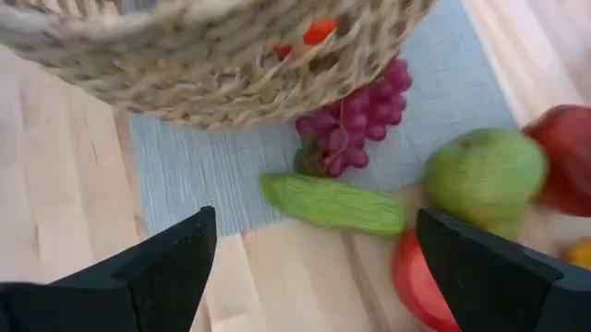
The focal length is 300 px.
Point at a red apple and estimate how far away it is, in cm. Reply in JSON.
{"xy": [560, 130], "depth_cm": 21.9}
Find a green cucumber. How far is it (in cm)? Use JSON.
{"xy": [317, 199], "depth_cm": 23.3}
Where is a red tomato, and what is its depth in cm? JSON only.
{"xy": [419, 294], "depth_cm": 19.5}
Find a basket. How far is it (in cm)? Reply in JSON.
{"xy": [173, 58], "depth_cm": 11.9}
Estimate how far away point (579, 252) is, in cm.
23.2
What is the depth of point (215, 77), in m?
0.14
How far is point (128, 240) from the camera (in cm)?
27.0
